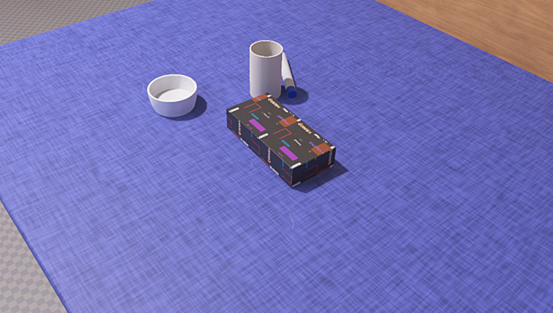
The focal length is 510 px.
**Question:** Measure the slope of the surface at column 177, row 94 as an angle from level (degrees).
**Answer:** Approximately 0°.

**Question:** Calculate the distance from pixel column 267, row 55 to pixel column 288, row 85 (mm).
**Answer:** Approximately 60mm.

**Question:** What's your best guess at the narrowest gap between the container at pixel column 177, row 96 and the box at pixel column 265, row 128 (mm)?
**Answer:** Approximately 66mm.

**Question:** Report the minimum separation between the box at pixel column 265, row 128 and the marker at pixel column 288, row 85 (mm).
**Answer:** Approximately 47mm.

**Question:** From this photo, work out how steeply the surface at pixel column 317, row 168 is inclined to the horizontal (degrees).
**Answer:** Approximately 90°.

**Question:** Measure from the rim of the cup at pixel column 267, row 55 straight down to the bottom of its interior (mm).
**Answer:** Approximately 77mm.

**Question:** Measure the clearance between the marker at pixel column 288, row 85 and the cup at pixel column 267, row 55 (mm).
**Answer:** Approximately 7mm.

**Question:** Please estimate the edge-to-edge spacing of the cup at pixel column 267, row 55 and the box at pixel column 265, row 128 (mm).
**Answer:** Approximately 26mm.

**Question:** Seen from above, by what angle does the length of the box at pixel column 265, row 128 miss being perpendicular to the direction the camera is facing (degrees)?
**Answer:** Approximately 53°.

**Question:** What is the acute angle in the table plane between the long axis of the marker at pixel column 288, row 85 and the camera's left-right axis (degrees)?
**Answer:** Approximately 82°.

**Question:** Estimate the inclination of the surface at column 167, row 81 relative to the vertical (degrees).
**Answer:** Approximately 4°.

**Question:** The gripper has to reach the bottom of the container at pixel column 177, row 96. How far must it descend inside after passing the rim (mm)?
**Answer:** Approximately 24mm.

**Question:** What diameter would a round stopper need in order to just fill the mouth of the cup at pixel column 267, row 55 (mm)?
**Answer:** Approximately 48mm.

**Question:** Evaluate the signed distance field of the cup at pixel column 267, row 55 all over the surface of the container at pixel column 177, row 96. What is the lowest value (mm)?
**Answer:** Approximately 88mm.

